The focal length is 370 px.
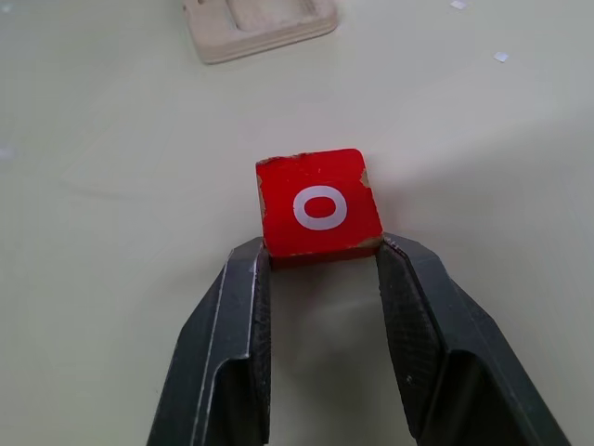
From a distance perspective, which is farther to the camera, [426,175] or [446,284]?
[426,175]

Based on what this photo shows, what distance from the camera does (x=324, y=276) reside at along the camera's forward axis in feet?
0.338

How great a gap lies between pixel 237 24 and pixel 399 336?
5.14 inches

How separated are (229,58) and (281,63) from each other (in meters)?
0.021

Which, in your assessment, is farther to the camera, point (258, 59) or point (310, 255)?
point (258, 59)

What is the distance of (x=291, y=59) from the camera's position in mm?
145

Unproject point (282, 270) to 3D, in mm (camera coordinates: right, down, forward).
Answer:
(-3, 14, 103)

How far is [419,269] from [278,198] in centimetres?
4.2

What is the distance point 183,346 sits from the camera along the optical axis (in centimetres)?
6.2

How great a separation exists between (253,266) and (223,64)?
102mm

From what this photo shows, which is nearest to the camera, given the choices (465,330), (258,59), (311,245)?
(465,330)

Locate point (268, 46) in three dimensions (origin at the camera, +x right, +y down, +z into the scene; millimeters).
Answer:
(-9, -70, 144)

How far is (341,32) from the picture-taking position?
150 mm

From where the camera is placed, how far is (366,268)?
0.340ft

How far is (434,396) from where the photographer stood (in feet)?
0.208

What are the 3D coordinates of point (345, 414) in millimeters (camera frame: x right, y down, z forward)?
(12, 44, 83)

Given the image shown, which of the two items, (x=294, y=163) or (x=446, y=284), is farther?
(x=294, y=163)

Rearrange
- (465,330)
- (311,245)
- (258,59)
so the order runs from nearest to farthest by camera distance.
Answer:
1. (465,330)
2. (311,245)
3. (258,59)

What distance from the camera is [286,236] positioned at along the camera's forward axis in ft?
0.319

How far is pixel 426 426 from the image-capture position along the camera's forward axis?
0.067m

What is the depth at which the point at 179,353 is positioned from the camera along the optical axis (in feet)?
0.201
